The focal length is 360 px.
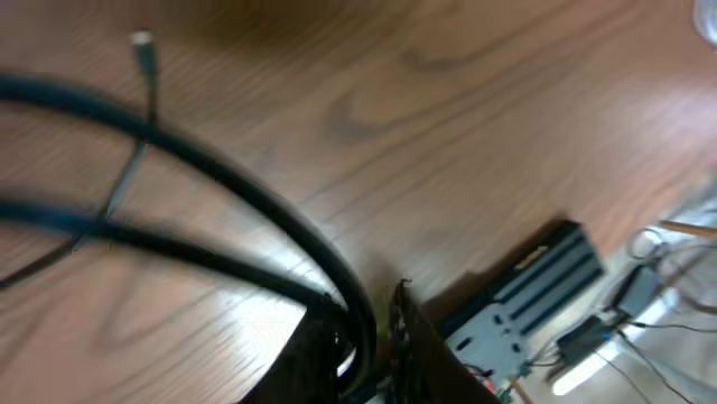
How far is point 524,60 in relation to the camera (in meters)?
0.300

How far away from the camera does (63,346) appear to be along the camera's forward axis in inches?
10.33

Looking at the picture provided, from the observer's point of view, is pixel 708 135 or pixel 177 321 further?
pixel 708 135

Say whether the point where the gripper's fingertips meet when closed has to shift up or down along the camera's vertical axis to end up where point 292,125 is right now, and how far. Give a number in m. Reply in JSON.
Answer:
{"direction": "up", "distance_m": 0.091}

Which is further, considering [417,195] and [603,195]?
[603,195]

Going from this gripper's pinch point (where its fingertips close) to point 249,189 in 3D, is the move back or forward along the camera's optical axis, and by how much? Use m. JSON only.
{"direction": "forward", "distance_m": 0.177}

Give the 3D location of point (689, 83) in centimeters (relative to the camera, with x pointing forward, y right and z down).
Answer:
(33.8, 31.4, -10.9)

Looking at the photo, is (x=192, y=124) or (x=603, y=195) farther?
(x=603, y=195)

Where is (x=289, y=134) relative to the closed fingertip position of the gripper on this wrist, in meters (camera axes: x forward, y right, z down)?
(0.176, -0.049, -0.084)

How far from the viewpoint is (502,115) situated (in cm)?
30.4

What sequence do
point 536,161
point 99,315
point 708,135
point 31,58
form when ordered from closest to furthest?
1. point 31,58
2. point 99,315
3. point 536,161
4. point 708,135

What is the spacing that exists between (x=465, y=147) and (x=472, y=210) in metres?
0.054

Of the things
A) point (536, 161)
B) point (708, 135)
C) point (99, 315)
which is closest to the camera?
point (99, 315)

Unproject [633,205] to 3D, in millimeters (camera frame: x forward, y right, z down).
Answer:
(350, 271, 5)

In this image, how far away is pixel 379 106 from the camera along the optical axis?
0.282 metres

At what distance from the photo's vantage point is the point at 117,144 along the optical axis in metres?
0.248

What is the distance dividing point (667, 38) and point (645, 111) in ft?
0.213

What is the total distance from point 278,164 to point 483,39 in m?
0.191

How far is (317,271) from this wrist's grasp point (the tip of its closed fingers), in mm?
202

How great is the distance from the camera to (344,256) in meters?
0.296

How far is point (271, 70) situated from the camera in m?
0.261

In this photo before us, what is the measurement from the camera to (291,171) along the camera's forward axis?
0.906ft

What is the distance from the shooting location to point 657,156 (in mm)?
345

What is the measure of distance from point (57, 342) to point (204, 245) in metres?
0.125

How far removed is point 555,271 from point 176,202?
319 millimetres

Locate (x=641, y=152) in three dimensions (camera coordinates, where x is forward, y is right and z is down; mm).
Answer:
(341, 271, -46)

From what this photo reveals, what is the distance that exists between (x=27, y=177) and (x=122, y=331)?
125mm
